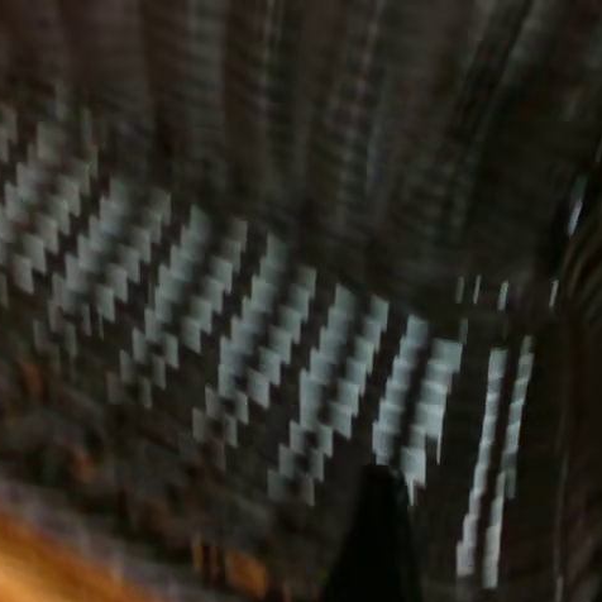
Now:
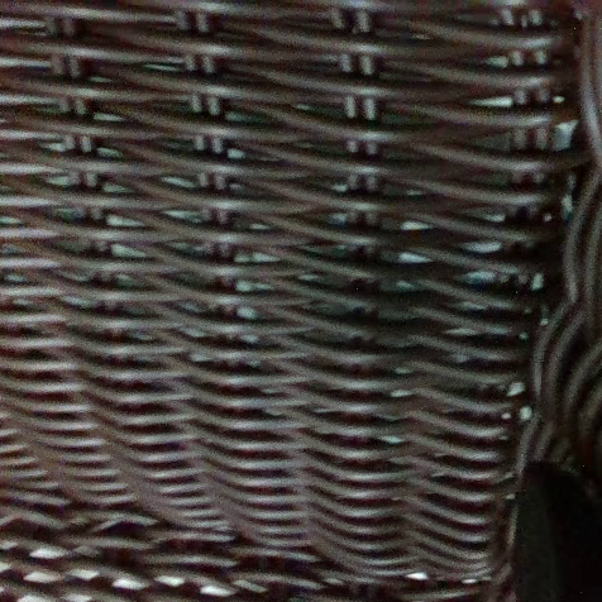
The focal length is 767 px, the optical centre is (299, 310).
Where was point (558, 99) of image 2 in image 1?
out of view
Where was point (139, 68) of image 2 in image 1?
out of view
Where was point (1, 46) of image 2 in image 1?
out of view
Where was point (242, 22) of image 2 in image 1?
out of view
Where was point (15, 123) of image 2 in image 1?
out of view
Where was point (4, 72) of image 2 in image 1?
out of view
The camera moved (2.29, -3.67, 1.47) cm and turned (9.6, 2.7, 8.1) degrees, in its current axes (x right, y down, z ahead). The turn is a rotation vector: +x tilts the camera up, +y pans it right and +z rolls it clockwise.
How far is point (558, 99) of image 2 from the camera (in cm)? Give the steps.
Match in image 1: out of view, so can't triangulate
Depth by eye ≈ 13.7 cm
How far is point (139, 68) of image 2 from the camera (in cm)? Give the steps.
Match in image 1: out of view, so can't triangulate
Depth by eye ≈ 15.5 cm
